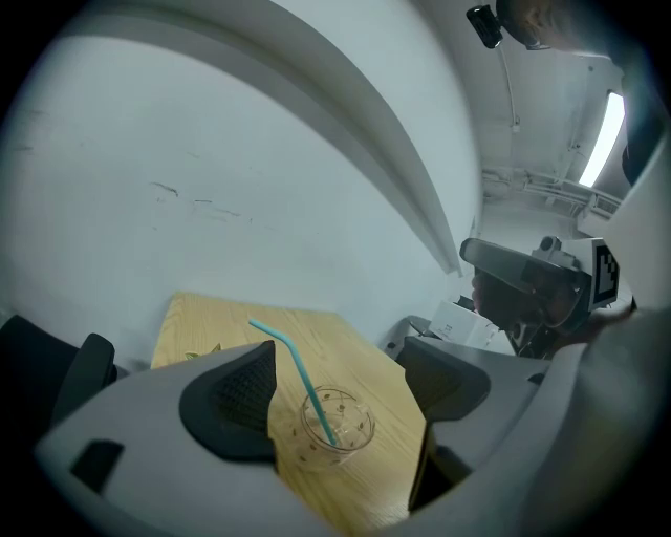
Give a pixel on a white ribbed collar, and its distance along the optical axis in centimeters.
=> I can't answer that: there isn't a white ribbed collar in the photo.
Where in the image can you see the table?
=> (200, 320)
